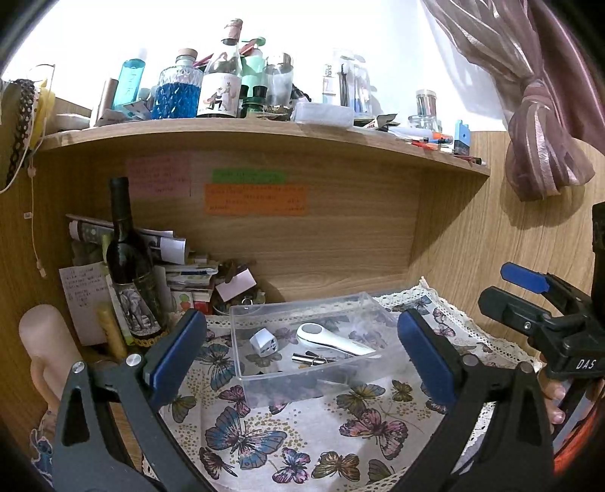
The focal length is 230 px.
I'd like the distance from the camera to the dark wine bottle at (131, 271). Roughly is fine. approximately 24 cm
Compute the norm of the vector from the small white plug adapter at (264, 341) to the point at (307, 360). Roughly is fine. approximately 7 cm
depth check: the small white plug adapter at (264, 341) vs the point at (447, 206), which is farther the point at (447, 206)
Can you tell me whether the point at (186, 130) or the point at (464, 84) is closer to the camera? the point at (186, 130)
